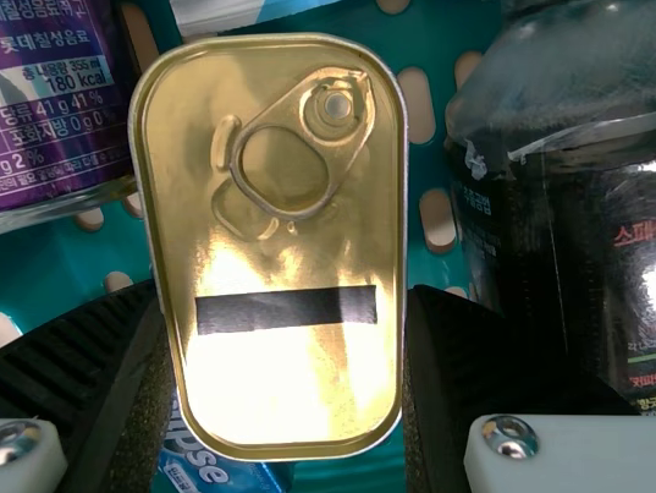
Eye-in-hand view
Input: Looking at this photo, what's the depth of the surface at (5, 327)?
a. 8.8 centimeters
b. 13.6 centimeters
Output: b.
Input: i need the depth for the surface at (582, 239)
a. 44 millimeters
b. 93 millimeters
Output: b.
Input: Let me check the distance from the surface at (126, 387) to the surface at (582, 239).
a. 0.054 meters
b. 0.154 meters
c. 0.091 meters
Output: c.
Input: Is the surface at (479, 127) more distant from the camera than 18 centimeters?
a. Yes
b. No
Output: b.
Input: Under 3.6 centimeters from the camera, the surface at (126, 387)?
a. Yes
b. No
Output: b.
